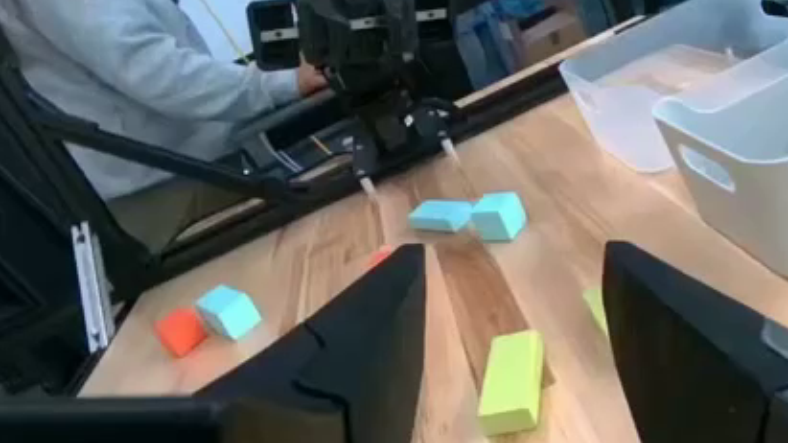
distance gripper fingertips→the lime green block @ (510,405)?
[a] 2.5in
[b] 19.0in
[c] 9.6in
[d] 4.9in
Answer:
c
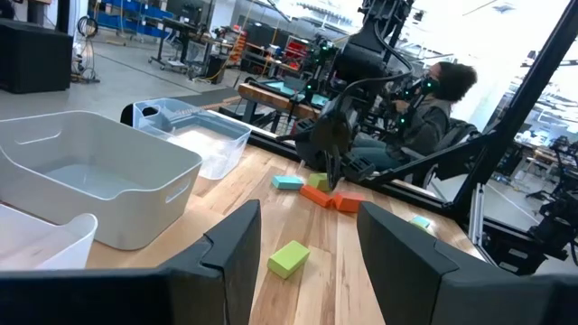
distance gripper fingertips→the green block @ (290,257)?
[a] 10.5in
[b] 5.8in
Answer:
a
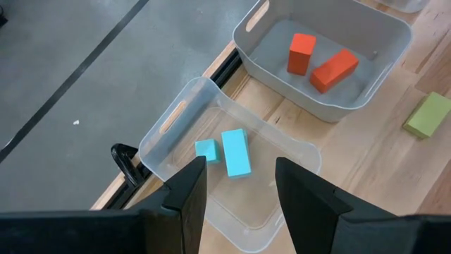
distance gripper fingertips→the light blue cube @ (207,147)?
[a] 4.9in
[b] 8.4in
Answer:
b
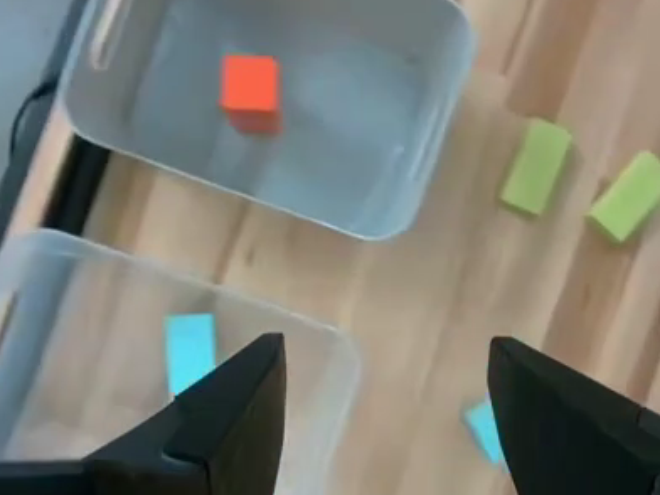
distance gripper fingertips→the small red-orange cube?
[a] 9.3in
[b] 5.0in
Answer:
a
